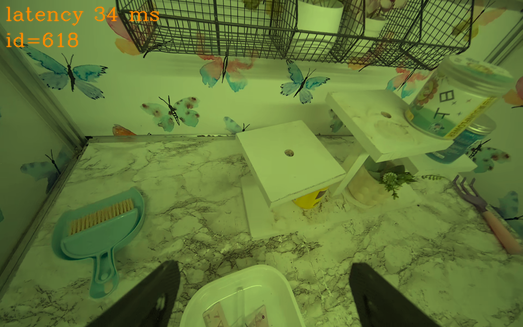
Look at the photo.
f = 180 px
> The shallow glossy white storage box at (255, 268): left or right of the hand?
Pretty sure it's left.
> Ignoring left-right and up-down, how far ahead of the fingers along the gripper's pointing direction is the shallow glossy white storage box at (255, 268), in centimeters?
Roughly 13 centimetres.
